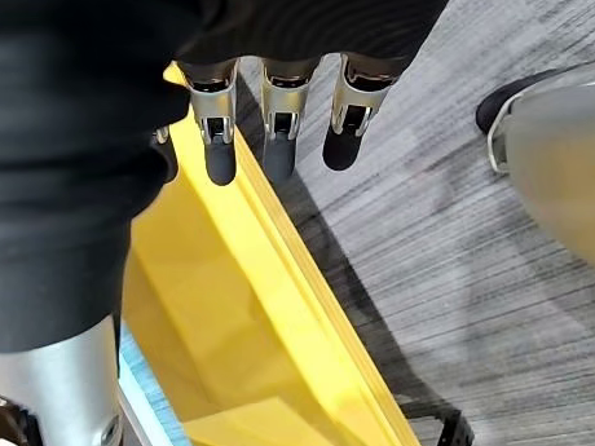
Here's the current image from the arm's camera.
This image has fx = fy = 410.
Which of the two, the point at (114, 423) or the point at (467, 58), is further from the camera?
the point at (467, 58)

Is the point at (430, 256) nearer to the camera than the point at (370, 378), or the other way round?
the point at (370, 378)

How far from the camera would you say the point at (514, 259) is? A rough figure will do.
610 millimeters

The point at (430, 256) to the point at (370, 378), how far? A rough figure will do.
231 millimeters

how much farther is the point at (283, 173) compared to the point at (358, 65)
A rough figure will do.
64 millimeters

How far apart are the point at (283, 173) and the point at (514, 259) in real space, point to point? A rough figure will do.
531 millimeters

